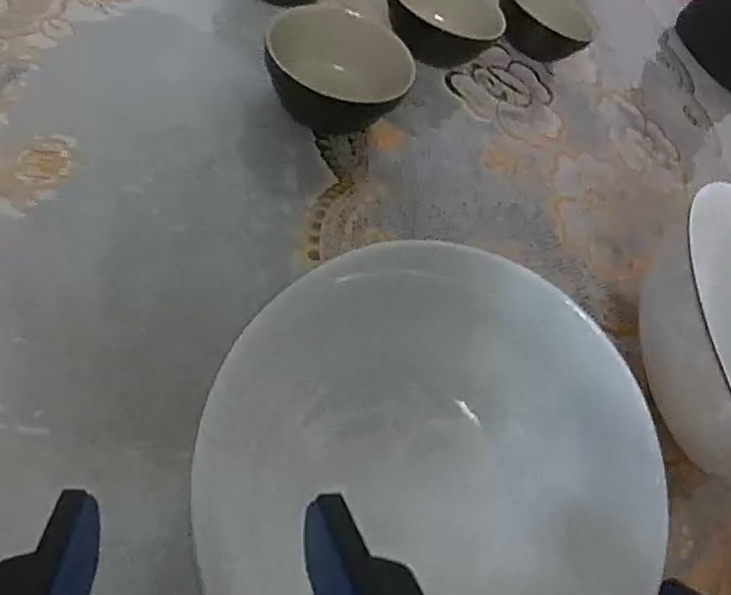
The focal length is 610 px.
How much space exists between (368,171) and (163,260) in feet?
0.304

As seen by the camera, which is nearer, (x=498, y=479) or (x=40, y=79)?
(x=498, y=479)

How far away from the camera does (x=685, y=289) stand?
0.193 m

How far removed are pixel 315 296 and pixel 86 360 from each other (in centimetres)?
8.5

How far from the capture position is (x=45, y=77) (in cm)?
21.6

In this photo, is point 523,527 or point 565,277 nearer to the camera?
point 523,527

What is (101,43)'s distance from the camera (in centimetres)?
23.3

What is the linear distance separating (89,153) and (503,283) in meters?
0.155

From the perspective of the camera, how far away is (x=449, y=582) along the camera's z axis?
0.163 metres

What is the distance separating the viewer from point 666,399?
209 mm

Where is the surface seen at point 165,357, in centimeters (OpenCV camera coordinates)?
(-6.2, 1.9, 18.0)

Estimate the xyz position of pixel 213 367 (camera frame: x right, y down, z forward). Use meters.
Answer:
(-0.048, 0.022, 0.184)

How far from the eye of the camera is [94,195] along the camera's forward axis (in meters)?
0.198

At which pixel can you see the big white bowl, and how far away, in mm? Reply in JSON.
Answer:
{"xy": [427, 466], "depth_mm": 172}

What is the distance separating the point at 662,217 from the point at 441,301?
0.215 meters

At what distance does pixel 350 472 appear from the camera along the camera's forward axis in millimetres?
163

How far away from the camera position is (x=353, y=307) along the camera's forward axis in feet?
0.475

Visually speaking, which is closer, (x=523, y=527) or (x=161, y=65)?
(x=523, y=527)
